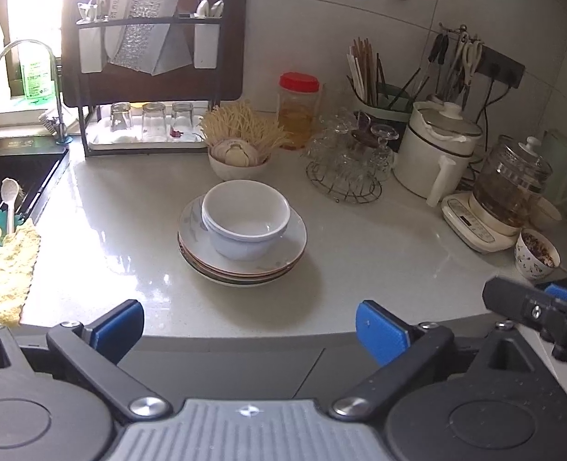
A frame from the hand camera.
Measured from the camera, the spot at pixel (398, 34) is 74.4 centimeters away.
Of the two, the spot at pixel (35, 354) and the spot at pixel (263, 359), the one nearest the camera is the spot at pixel (35, 354).
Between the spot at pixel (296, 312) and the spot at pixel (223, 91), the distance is 50.5 centimeters.
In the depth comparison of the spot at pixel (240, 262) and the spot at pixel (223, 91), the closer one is the spot at pixel (240, 262).
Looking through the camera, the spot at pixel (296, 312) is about 46.1 centimeters away.
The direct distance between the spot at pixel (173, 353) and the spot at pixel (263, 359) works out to 12.3 centimeters.
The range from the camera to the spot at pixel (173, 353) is 41.4 centimeters.
